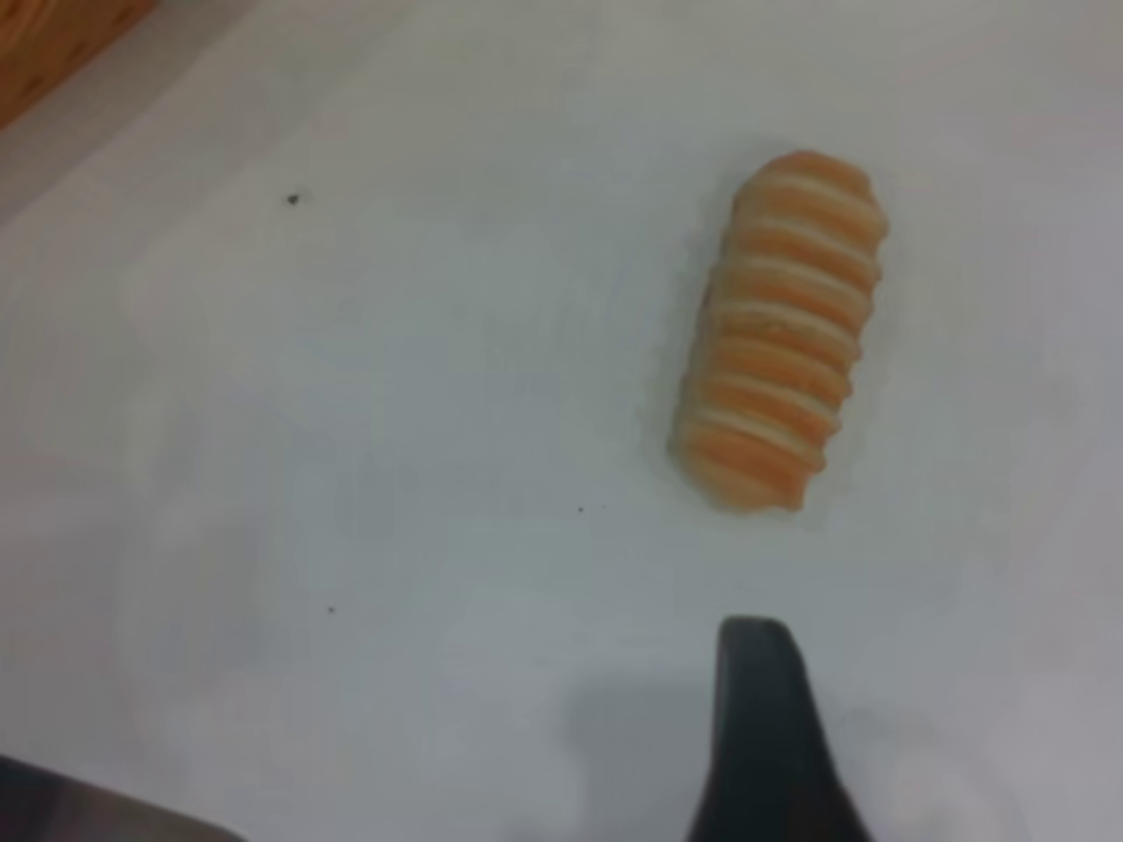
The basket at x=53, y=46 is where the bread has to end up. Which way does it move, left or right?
left
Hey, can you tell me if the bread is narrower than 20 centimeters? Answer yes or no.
yes
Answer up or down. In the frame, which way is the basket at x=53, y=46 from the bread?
up
